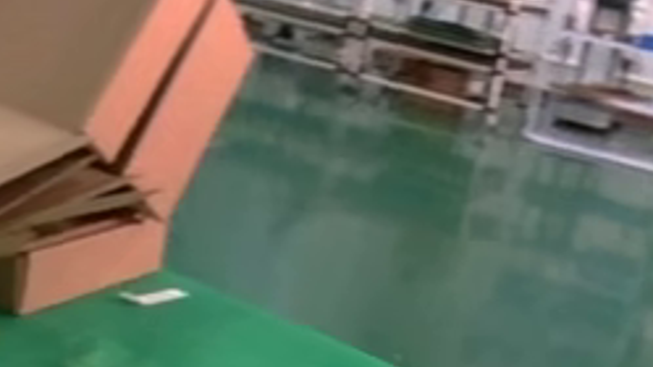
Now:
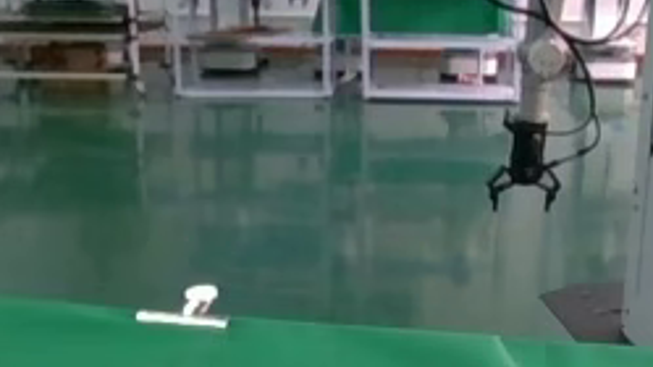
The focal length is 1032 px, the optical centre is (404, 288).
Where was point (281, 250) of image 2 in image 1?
[585, 320]
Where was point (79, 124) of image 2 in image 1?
[426, 141]
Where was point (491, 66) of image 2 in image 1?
out of view
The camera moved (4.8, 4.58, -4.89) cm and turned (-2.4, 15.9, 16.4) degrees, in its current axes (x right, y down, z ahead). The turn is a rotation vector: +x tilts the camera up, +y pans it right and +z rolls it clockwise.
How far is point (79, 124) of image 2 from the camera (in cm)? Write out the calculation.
Same point in image 1: (426, 141)
Lens distortion: small
With the camera's turn undone = (426, 141) rotated by (2.4, -15.9, -16.4) degrees = (85, 132)
Parallax in y = 132 - 124 = 8 px, too small to triangulate
Depth ≈ 459.3 cm
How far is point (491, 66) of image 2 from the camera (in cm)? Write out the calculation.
Same point in image 1: out of view, so can't triangulate
Depth ≈ 513.0 cm
